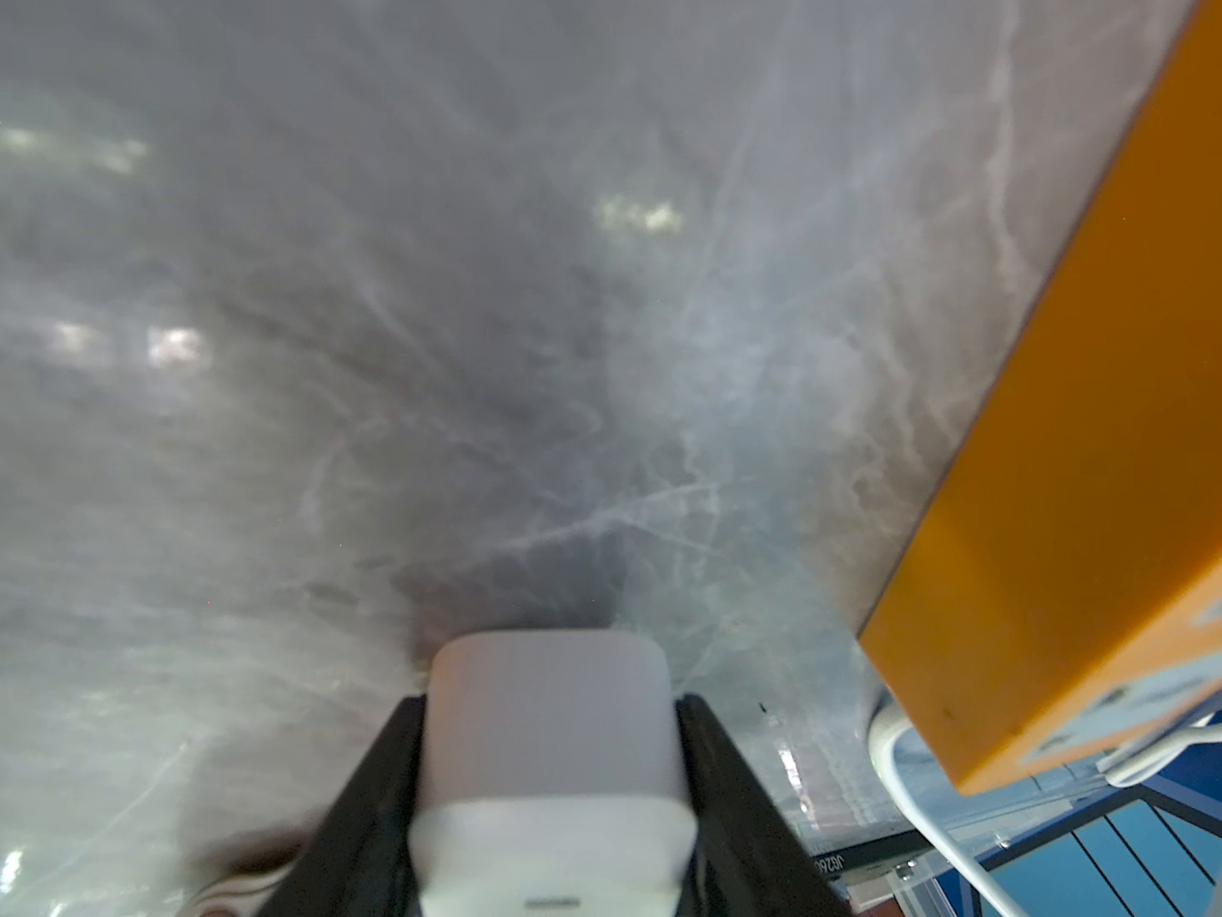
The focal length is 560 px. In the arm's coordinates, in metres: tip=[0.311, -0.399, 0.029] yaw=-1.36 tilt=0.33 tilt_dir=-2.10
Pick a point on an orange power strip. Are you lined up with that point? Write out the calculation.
Orange power strip: at (1116, 435)
Spot straight below the gripper: (556, 725)
Offset right in the picture ≈ 0.069 m
Offset up in the picture ≈ 0.053 m
Picture right, in the arm's axes = (cos(yaw), sin(yaw)) = (cos(-1.36), sin(-1.36)) = (0.209, -0.978)
Picture up, in the arm's axes = (-sin(yaw), cos(yaw)) = (0.978, 0.209)
Move = offset right * picture right + offset up * picture up = 0.069 * (0.209, -0.978) + 0.053 * (0.978, 0.209) = (0.066, -0.056) m
New position = tip + move = (0.311, -0.399) + (0.066, -0.056) = (0.377, -0.455) m
Distance to move = sqrt(0.066^2 + (-0.056)^2) = 0.087 m
Lined up (within 0.02 m)? 0.087 >= 0.02, so no
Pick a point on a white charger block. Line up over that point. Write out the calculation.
White charger block: at (549, 697)
Spot straight below the gripper: (556, 725)
Offset right in the picture ≈ -0.002 m
Offset up in the picture ≈ 0.016 m
Picture right, in the arm's axes = (cos(yaw), sin(yaw)) = (cos(-1.36), sin(-1.36)) = (0.209, -0.978)
Picture up, in the arm's axes = (-sin(yaw), cos(yaw)) = (0.978, 0.209)
Move = offset right * picture right + offset up * picture up = -0.002 * (0.209, -0.978) + 0.016 * (0.978, 0.209) = (0.015, 0.005) m
New position = tip + move = (0.311, -0.399) + (0.015, 0.005) = (0.326, -0.394) m
Distance to move = sqrt(0.015^2 + 0.005^2) = 0.016 m
Lined up before the move (within 0.02 m)? 0.016 < 0.02, so yes
